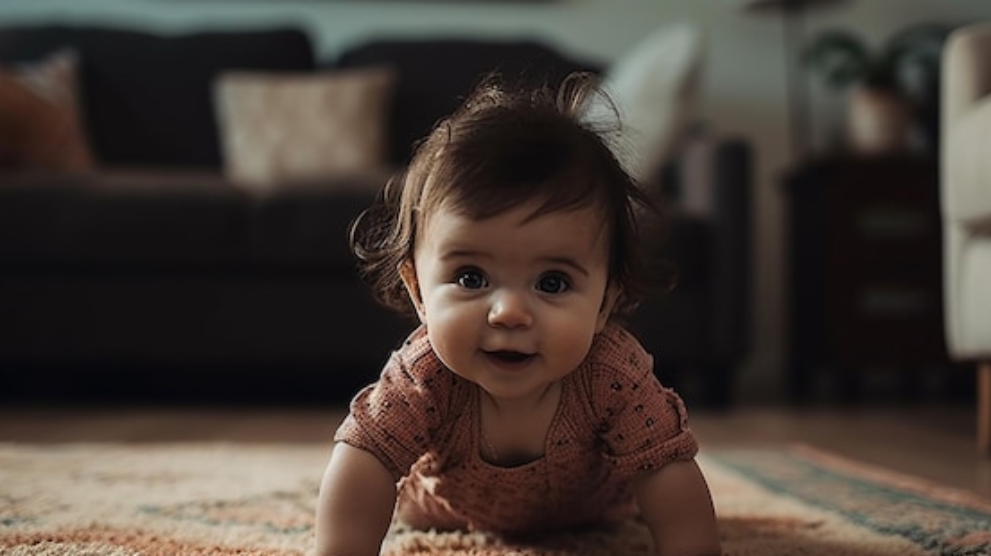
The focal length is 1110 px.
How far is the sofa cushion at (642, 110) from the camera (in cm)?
245.3
